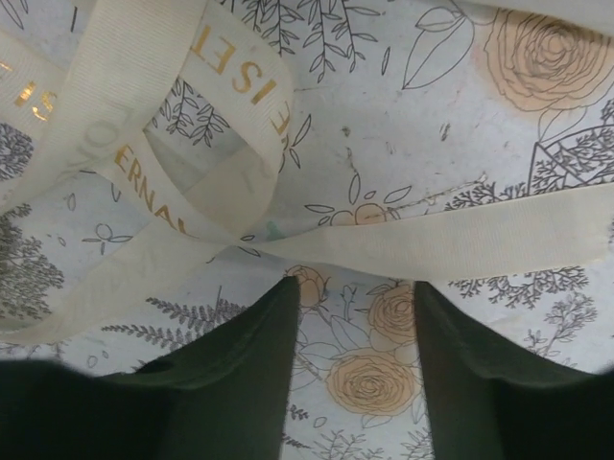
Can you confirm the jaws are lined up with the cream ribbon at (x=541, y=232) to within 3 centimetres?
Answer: no
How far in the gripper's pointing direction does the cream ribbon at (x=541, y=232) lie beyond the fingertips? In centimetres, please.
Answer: 1.1 centimetres forward.
